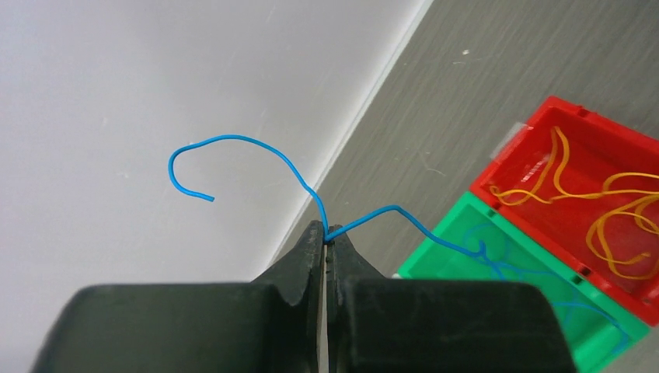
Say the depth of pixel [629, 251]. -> About 314 millimeters.
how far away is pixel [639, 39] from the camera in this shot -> Maybe 351 millimeters.
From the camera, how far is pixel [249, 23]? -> Estimated at 416 millimeters.
